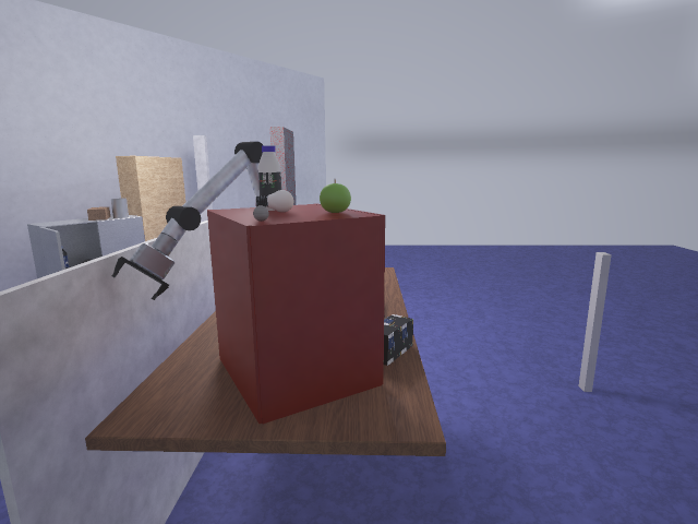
Camera-to-bulb located at x=276, y=201 range in cm? Roughly is fine. Just the number.
85

Tell me: pixel x=274, y=402 or the bottle located at x=268, y=173, which is nearer the camera?
pixel x=274, y=402

What distance is pixel x=323, y=193 from the camera at in cm? Roughly is fine. Just the number.
83

I need to know if pixel x=389, y=281 is closer than 100 cm to the camera.
No

Estimate the distance that separates pixel x=389, y=281 and the bulb located at x=276, y=201. I need it in cm. Roughly is fine. Just the number.
94

I'd like the distance from the camera to pixel x=291, y=234. I need it in cm. Roughly is fine. Just the number.
72

